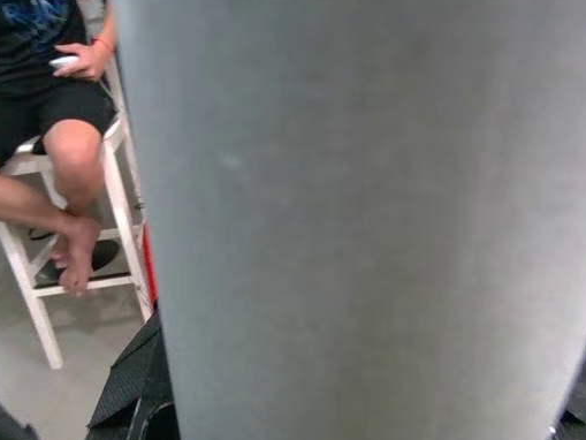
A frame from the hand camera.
<question>Work out how far point (336,309) is from point (426,114). (in cm) Just the number.</question>
<answer>2.2</answer>
<question>For this image, determine the depth of point (426,114). (in cm) Just the number.</question>
<answer>4.2</answer>
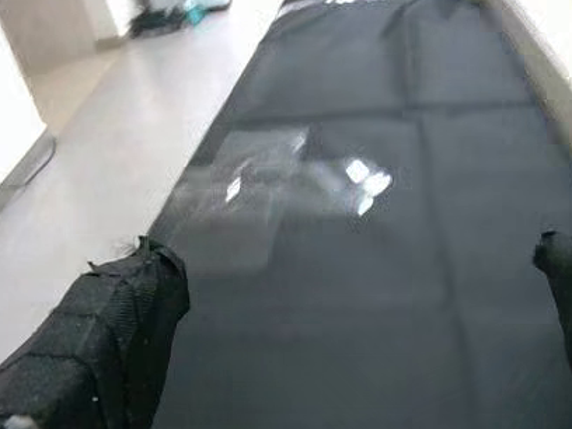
<question>Work out how far the black cloth seen at (351,227) is from point (352,122). (in cm) Just the number.</question>
<answer>14.1</answer>
<question>For this image, determine the depth of the black cloth seen at (351,227). (in cm) Just the number.</question>
<answer>32.0</answer>
